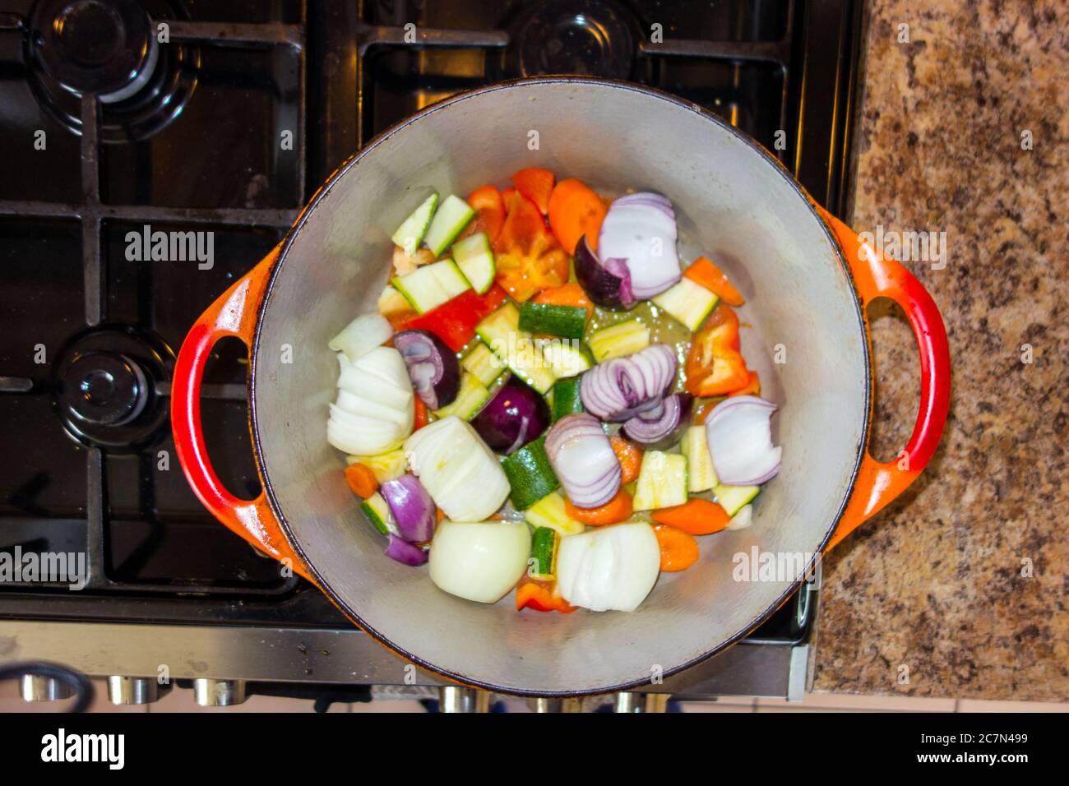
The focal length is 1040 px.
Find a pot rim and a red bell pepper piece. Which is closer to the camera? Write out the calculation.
Pot rim: pixel (325, 191), depth ≈ 43.4 cm
Red bell pepper piece: pixel (459, 316), depth ≈ 51.7 cm
Comparison: 43.4 < 51.7
Closer: pot rim
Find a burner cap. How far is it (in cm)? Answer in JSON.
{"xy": [111, 387], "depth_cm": 49.1}
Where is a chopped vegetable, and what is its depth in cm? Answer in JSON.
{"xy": [527, 251], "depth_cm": 51.7}
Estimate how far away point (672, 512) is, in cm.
52.0
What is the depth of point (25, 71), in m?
0.51
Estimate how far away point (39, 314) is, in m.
0.52
